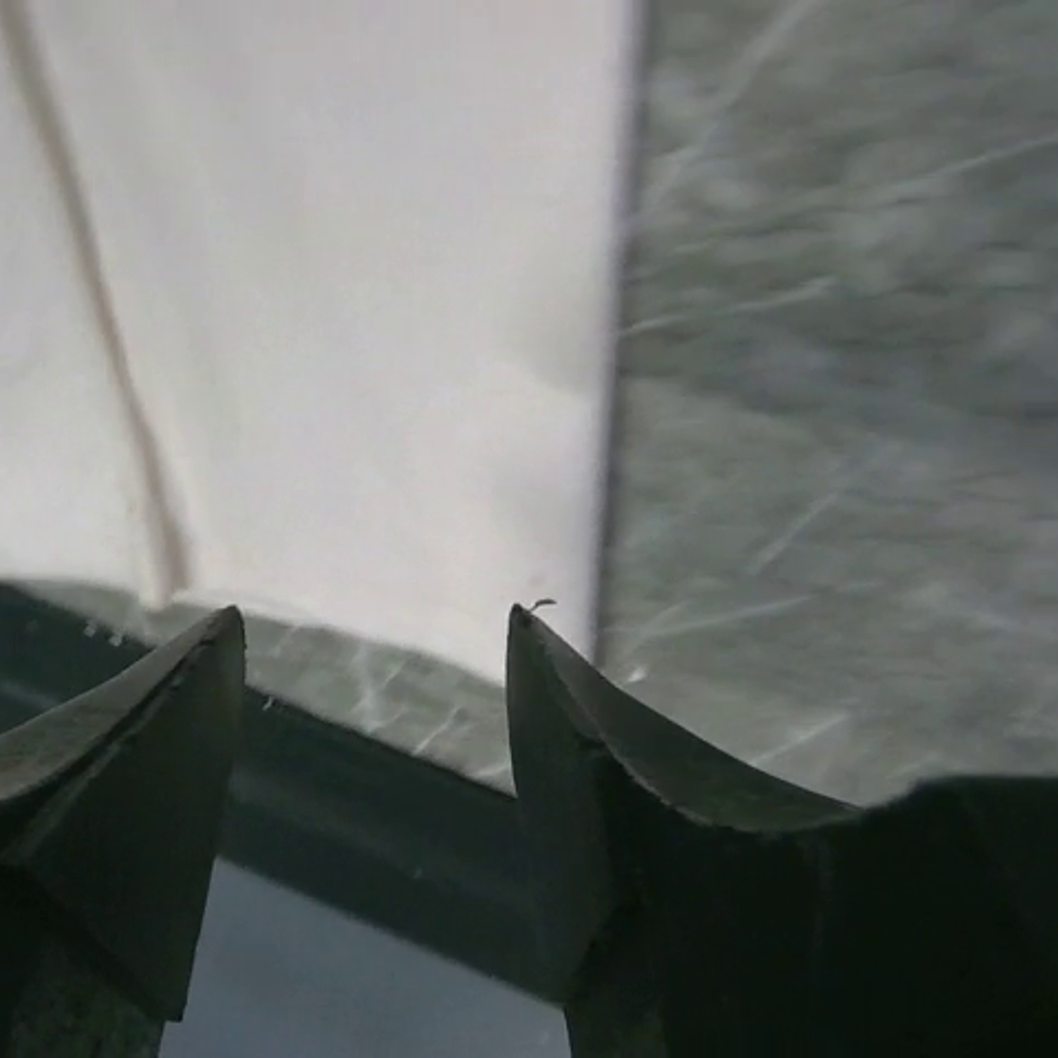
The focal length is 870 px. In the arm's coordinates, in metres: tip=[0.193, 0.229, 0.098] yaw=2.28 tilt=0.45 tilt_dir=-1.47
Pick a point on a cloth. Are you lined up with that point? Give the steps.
Cloth: pixel (225, 292)
Spot straight below the gripper: (516, 407)
Offset right in the picture: about -0.080 m
Offset up in the picture: about 0.021 m
Picture right, in the arm's axes = (cos(yaw), sin(yaw)) = (cos(2.28), sin(2.28)) = (-0.651, 0.759)
Picture up, in the arm's axes = (-sin(yaw), cos(yaw)) = (-0.759, -0.651)
Move = offset right * picture right + offset up * picture up = -0.080 * (-0.651, 0.759) + 0.021 * (-0.759, -0.651) = (0.036, -0.074) m
Target = tip + move = (0.193, 0.229) + (0.036, -0.074) = (0.229, 0.155) m
Distance to move = sqrt(0.036^2 + (-0.074)^2) = 0.082 m
Lined up (within 0.02 m)? 0.082 >= 0.02, so no
